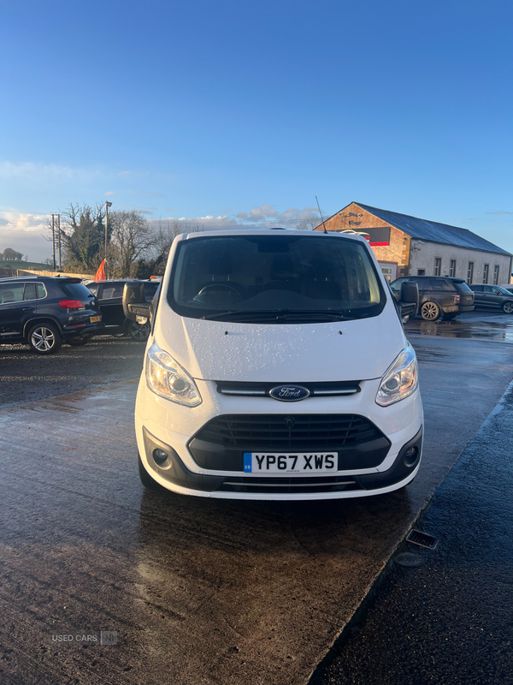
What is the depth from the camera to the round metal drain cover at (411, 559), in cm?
285.5
